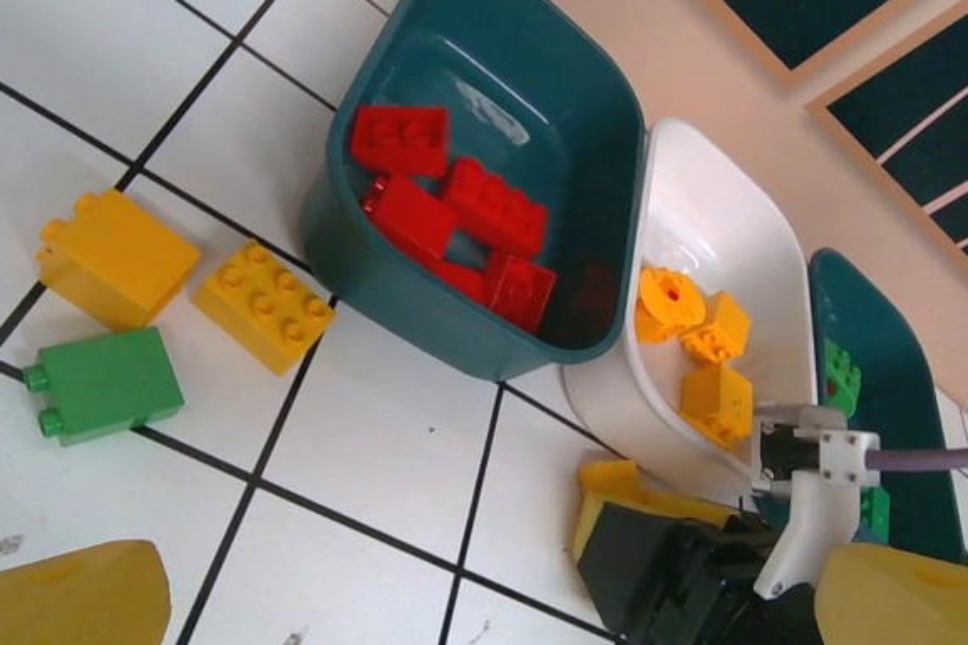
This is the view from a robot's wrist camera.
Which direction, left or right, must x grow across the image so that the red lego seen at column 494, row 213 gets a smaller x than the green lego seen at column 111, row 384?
left
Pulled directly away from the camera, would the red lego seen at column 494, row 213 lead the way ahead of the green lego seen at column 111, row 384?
yes
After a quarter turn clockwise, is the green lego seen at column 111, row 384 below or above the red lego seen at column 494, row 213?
above
